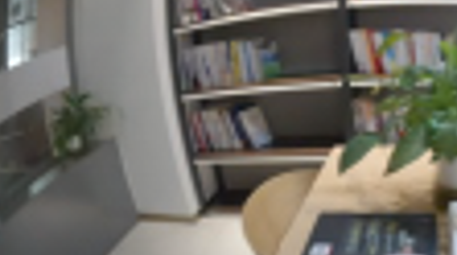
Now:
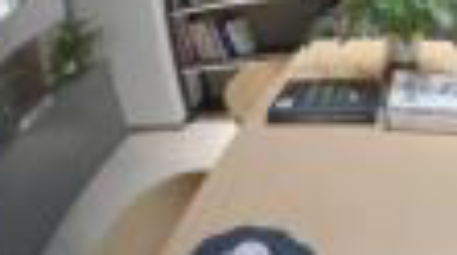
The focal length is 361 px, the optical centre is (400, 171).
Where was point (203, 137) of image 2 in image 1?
[219, 233]
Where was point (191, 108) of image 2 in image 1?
[204, 201]
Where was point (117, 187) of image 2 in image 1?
out of view
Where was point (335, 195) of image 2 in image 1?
out of view
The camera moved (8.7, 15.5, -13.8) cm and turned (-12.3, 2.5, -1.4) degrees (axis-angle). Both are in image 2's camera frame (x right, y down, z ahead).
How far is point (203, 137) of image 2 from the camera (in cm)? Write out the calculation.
Same point in image 1: (219, 233)
Lens distortion: too large to triangulate
Depth by eye ≈ 220.0 cm
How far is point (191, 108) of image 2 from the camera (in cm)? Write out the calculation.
Same point in image 1: (204, 201)
Lens distortion: too large to triangulate
Depth by eye ≈ 233.1 cm
